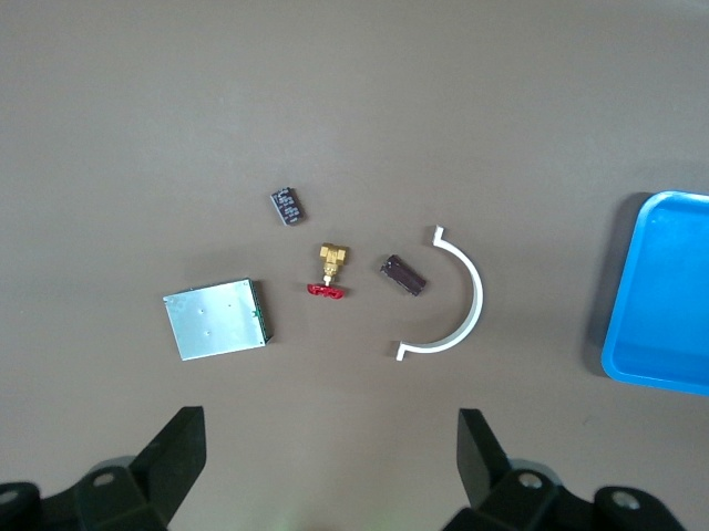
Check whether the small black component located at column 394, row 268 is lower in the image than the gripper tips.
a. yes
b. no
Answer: b
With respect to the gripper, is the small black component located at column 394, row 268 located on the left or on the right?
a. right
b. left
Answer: a
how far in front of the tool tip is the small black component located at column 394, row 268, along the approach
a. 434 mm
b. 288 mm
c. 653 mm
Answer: a
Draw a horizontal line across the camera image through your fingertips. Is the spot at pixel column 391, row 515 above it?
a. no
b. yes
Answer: a
